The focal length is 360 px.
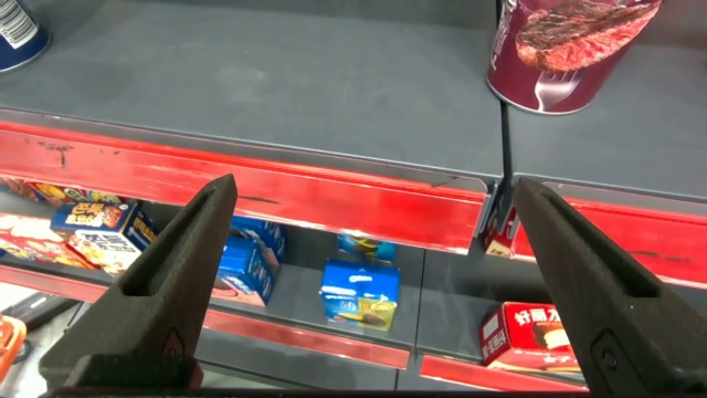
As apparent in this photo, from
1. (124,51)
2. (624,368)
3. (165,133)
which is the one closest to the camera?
(624,368)

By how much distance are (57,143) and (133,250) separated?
1.175 feet

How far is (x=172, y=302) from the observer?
0.251ft

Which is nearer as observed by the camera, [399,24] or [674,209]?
[674,209]

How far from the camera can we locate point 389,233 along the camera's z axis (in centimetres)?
22.1

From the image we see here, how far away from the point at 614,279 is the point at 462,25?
245 mm

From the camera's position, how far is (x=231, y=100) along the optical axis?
9.36 inches

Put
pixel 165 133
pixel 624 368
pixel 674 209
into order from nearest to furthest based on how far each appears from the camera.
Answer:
pixel 624 368, pixel 674 209, pixel 165 133

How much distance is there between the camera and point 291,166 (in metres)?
0.212

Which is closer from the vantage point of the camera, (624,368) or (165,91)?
(624,368)

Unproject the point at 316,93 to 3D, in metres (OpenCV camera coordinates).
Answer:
(-0.023, -0.069, 0.237)

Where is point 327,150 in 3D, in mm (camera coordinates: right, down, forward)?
(-14, -28, 209)

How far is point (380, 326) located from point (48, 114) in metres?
0.464

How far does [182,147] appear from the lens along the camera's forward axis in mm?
223

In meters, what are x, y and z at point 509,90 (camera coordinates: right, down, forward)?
(0.096, -0.066, 0.217)

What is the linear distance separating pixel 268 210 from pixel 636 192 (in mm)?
206

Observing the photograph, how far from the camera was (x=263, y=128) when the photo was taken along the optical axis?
0.223m

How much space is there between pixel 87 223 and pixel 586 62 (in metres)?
0.611

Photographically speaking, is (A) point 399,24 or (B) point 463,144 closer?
(B) point 463,144

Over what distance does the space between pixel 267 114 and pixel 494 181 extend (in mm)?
142

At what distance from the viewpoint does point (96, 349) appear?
62mm

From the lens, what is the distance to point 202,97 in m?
0.240

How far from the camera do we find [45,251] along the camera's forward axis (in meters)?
0.596
